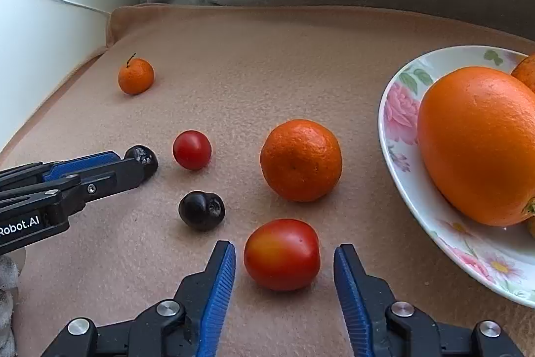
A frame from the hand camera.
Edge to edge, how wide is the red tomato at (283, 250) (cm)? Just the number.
3.1
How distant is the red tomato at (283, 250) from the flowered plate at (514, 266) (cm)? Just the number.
9.8
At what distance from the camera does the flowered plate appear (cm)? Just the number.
9.4
